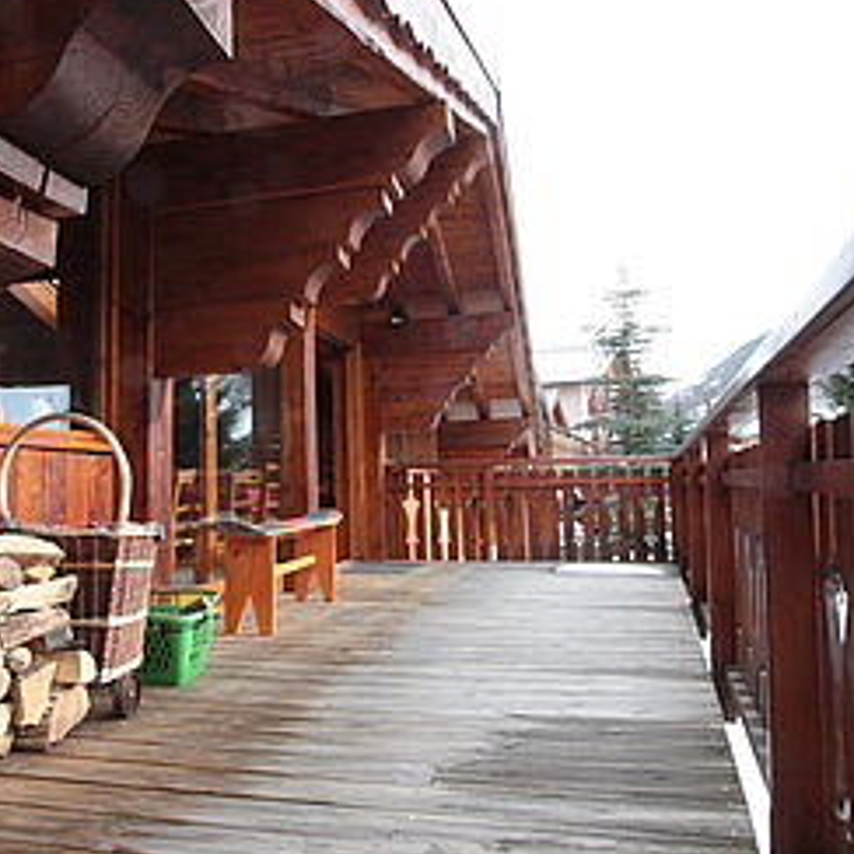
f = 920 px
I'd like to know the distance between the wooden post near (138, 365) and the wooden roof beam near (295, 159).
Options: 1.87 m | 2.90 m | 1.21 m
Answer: 1.21 m
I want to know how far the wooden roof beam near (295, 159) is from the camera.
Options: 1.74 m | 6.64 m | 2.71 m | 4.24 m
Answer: 4.24 m
